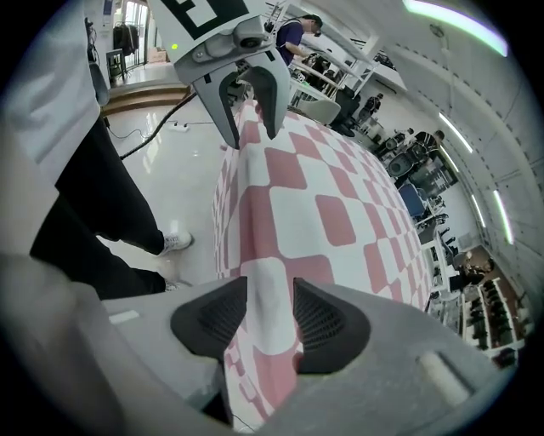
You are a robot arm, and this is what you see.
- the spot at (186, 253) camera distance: 84.8 cm
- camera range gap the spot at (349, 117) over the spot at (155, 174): 107.5 cm
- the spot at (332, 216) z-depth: 18.5 cm
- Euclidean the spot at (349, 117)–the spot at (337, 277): 329.6 cm
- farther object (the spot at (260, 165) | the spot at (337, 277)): the spot at (260, 165)
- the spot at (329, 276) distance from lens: 13.7 cm
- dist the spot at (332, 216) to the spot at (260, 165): 13.4 cm
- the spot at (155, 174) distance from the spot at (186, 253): 89.1 cm
